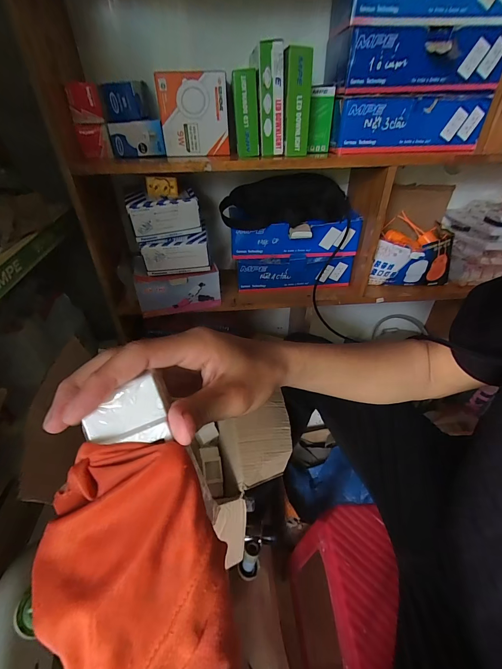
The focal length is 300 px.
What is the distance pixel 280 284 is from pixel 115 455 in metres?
0.653

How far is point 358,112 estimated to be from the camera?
1.867ft

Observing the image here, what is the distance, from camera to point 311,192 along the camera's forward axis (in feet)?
2.196

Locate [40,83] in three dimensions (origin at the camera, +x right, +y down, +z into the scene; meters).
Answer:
(-0.349, -0.415, 0.498)

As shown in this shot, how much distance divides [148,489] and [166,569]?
35 millimetres

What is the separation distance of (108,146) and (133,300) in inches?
12.09

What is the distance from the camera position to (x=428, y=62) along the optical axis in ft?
1.748

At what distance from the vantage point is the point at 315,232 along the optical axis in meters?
0.676

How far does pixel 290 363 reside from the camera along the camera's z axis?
251mm

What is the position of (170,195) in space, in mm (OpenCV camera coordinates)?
(-164, -285, 615)

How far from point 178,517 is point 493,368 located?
0.274 m

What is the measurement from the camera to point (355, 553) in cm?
49.4

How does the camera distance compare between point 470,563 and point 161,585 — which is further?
point 470,563

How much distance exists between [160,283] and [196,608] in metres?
0.582

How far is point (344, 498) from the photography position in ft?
2.912

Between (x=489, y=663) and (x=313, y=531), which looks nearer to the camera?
(x=489, y=663)

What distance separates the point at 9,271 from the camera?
475 millimetres

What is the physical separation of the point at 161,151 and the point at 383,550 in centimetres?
83.5

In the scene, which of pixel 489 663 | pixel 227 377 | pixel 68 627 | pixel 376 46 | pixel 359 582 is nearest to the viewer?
pixel 68 627

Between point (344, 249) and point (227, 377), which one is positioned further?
point (344, 249)

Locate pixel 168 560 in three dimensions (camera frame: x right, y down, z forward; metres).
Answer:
(-0.038, 0.105, 0.137)

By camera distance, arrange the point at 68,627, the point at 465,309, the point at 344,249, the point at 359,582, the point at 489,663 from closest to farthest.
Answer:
the point at 68,627 < the point at 489,663 < the point at 465,309 < the point at 359,582 < the point at 344,249

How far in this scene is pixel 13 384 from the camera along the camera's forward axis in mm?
633
